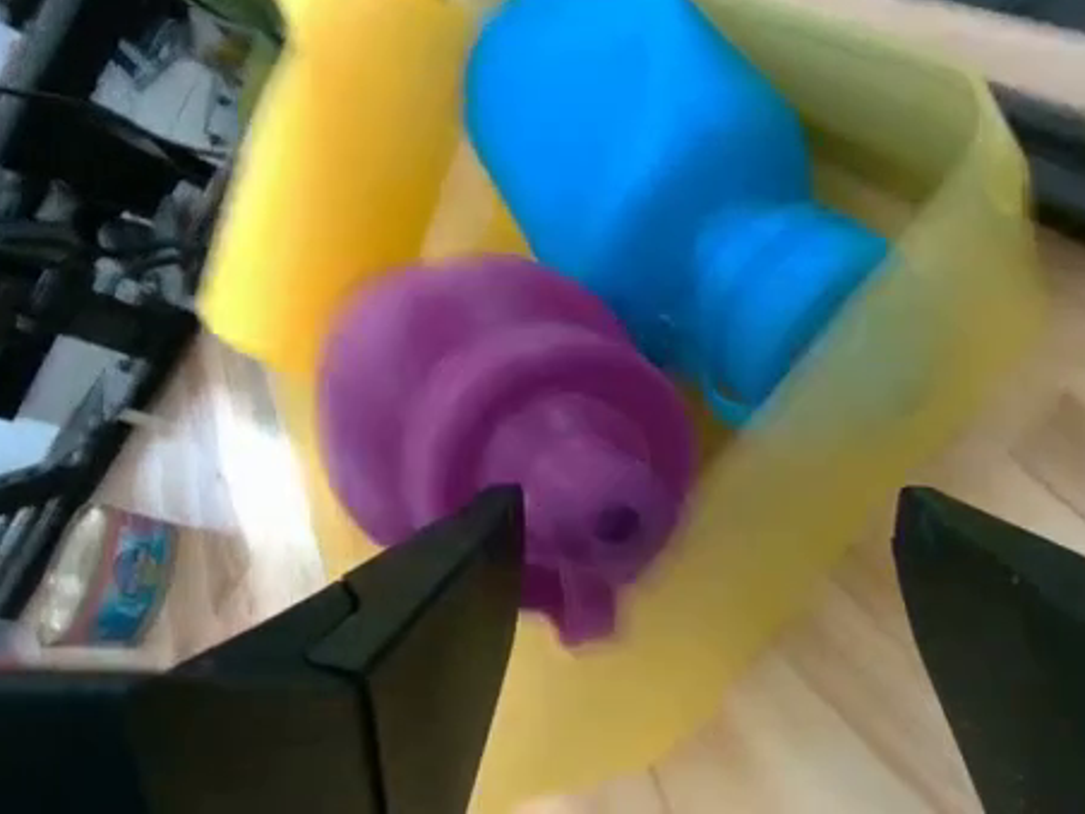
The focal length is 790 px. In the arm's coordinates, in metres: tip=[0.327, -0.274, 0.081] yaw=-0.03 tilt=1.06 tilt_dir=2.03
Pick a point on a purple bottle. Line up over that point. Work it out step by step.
Purple bottle: at (488, 390)
Going straight down, the gripper lands at: (955, 628)
Offset right in the image ≈ -0.030 m
Offset up in the image ≈ 0.023 m
Image right, in the arm's axes = (cos(yaw), sin(yaw)) = (cos(-0.03), sin(-0.03)) = (1.000, -0.030)
Image up, in the arm's axes = (-sin(yaw), cos(yaw)) = (0.030, 1.000)
Move = offset right × image right + offset up × image up = -0.030 × (1.000, -0.030) + 0.023 × (0.030, 1.000) = (-0.029, 0.024) m
New position = tip + move = (0.327, -0.274) + (-0.029, 0.024) = (0.298, -0.250) m
Length of the move = √((-0.029)² + 0.024²) = 0.038 m
Lined up already (within 0.02 m)? 0.038 ≥ 0.02, so no
